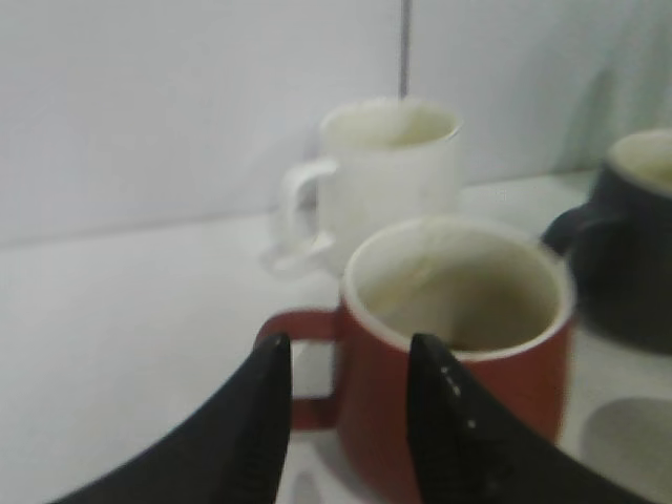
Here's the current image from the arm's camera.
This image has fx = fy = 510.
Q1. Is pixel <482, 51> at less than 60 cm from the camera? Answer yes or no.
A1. Yes.

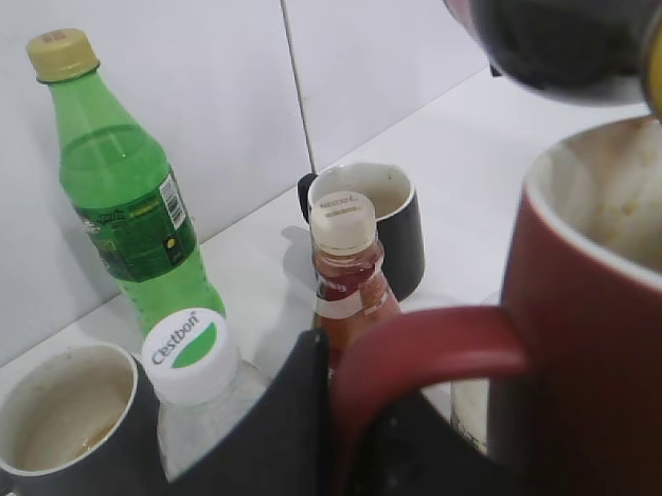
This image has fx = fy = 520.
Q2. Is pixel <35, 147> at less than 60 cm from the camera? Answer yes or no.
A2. Yes.

